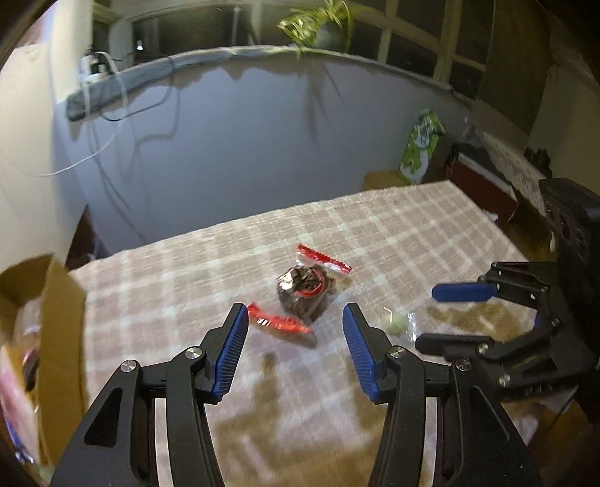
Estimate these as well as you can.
The distance between the lens and pixel [473, 151] is 31.1 inches.
The distance from the camera to the checked desk located at [412, 232] is 10.5 inches.
Relative to the camera, the red-ended snack bag located at [303, 295] sits at a depth of 6.6 inches.
The 3D distance between the red-ended snack bag located at [303, 295] and the checked desk located at [412, 232] comes to 7.2 inches.
